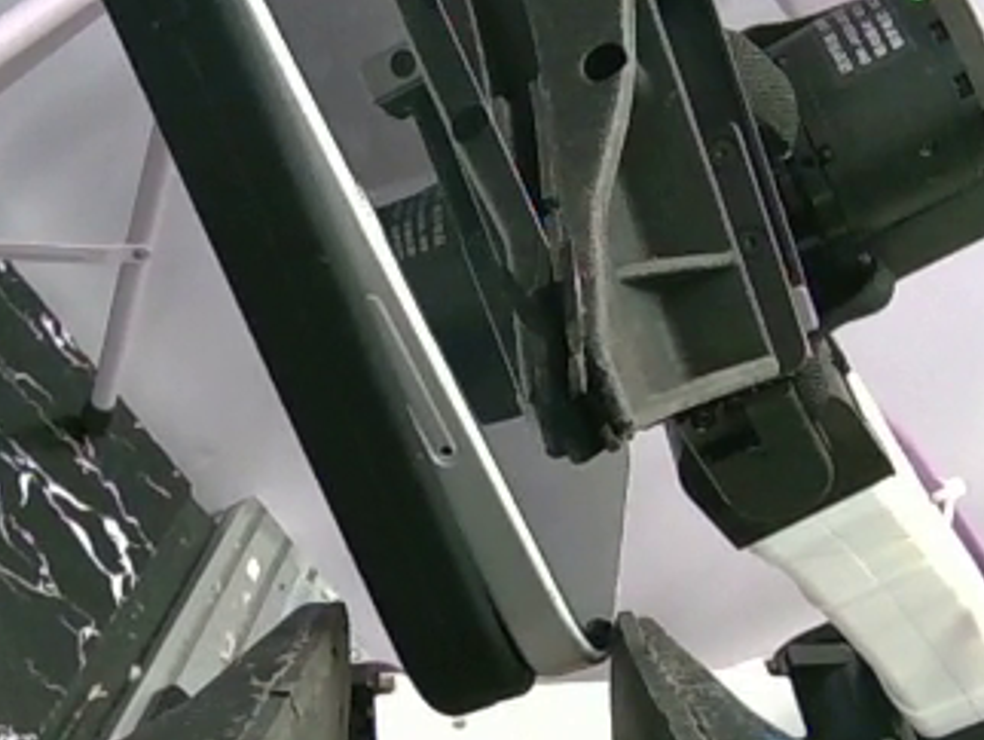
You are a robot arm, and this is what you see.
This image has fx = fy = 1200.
Input: The phone closer than 1.8 in to the fingertips?
Output: Yes
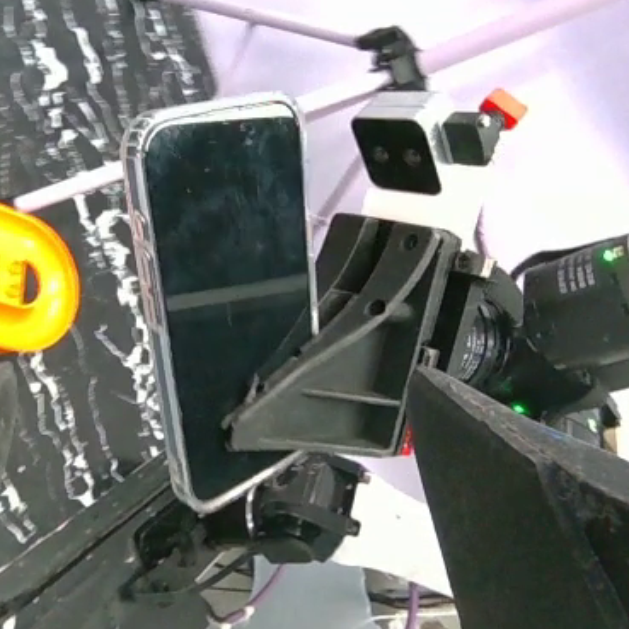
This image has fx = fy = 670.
Input: The phone located at (215, 174) closer than 2 in to the fingertips?
Output: No
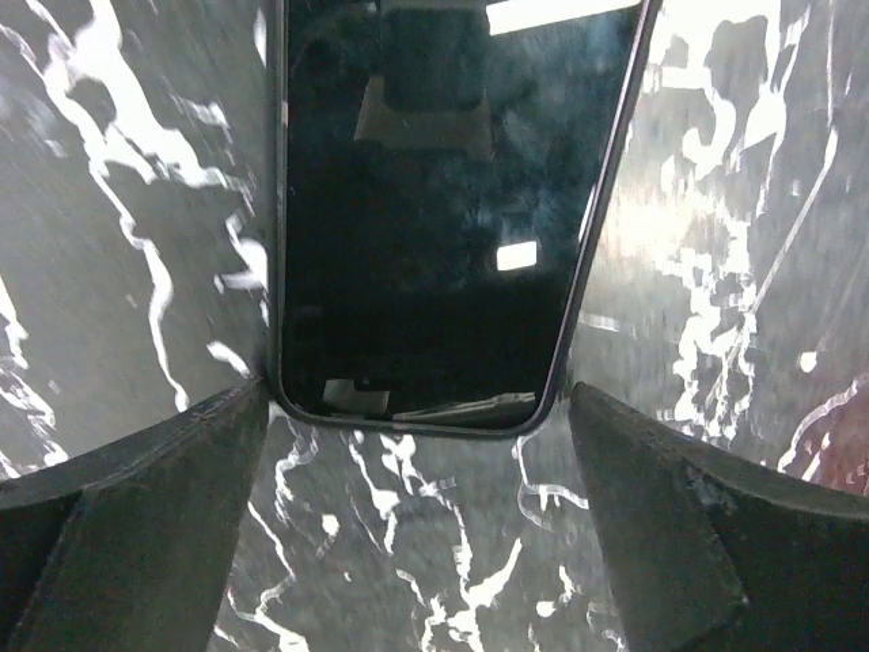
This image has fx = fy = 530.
Input: The phone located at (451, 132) closer than 1 in to the fingertips?
Output: No
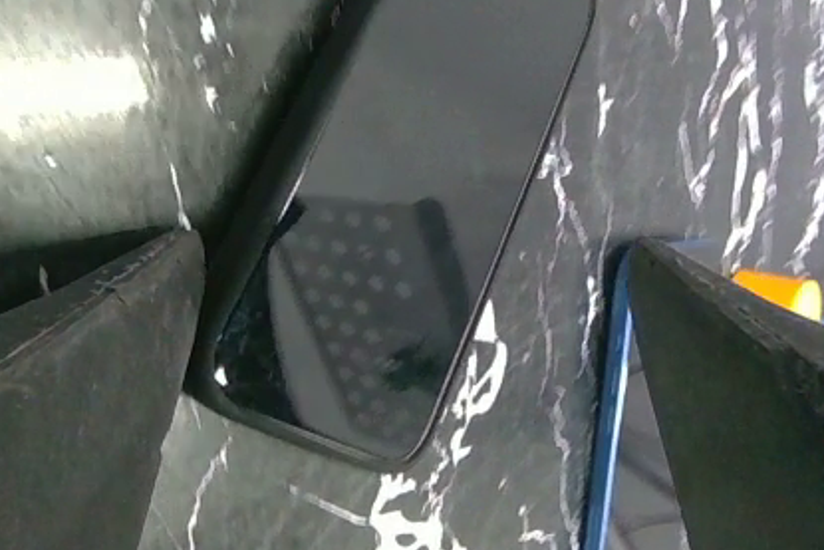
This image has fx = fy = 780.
Input: The phone located at (350, 271) closer than 0.5 in to the fingertips?
Output: No
